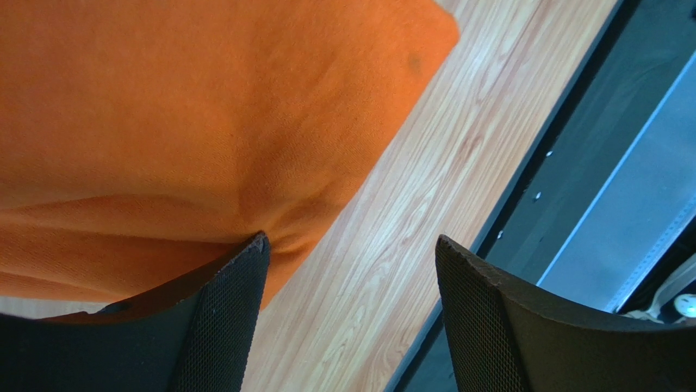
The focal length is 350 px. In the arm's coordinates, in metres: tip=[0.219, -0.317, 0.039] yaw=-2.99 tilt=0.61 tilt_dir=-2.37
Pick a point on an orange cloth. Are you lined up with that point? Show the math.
Orange cloth: pixel (204, 115)
Where the gripper would land if lowered straight down: (322, 212)
Gap right in the image ~ -0.043 m
Gap up in the image ~ 0.053 m
Image right, in the arm's axes = (cos(yaw), sin(yaw)) = (cos(-2.99), sin(-2.99)) = (-0.989, -0.151)
Image up, in the arm's axes = (-sin(yaw), cos(yaw)) = (0.151, -0.989)
Move = gap right * image right + gap up * image up = -0.043 * (-0.989, -0.151) + 0.053 * (0.151, -0.989) = (0.051, -0.046) m
Target = tip + move = (0.219, -0.317) + (0.051, -0.046) = (0.270, -0.363) m
Length of the move = sqrt(0.051**2 + (-0.046)**2) = 0.069 m
Lined up (within 0.02 m)? 0.069 >= 0.02, so no
